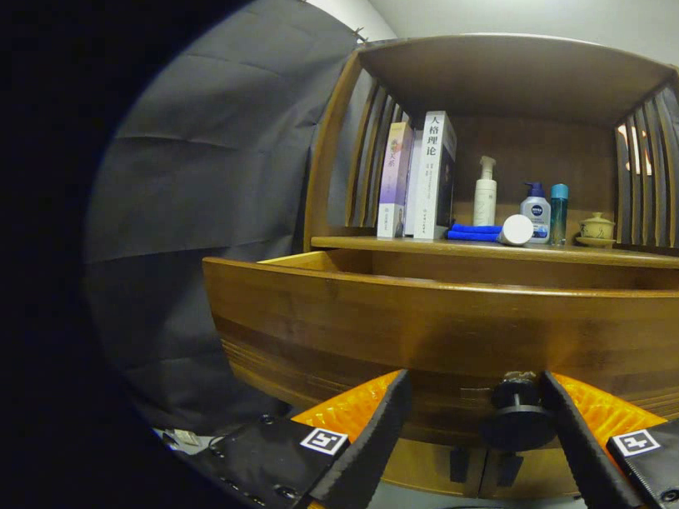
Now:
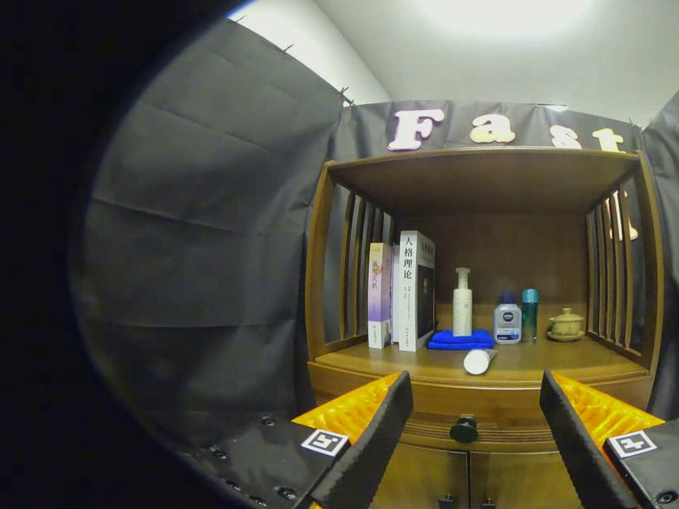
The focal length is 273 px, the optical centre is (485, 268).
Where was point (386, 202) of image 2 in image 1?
[409, 98]
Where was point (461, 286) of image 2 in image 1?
[486, 176]
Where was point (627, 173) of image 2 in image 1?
[663, 82]
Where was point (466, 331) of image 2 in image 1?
[490, 223]
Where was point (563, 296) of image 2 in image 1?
[590, 205]
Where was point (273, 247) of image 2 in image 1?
[276, 163]
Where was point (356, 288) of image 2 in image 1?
[369, 177]
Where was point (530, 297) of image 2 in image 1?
[560, 193]
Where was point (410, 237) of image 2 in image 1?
[436, 116]
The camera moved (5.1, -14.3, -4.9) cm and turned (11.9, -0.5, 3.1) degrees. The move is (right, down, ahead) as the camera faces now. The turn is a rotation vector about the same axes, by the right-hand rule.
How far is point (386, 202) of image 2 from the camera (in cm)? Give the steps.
In image 1: (409, 98)
Lens distortion: too large to triangulate
Depth by eye: about 62.9 cm
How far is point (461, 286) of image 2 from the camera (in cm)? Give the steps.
In image 1: (486, 176)
Lens distortion: too large to triangulate
Depth by eye: about 61.9 cm
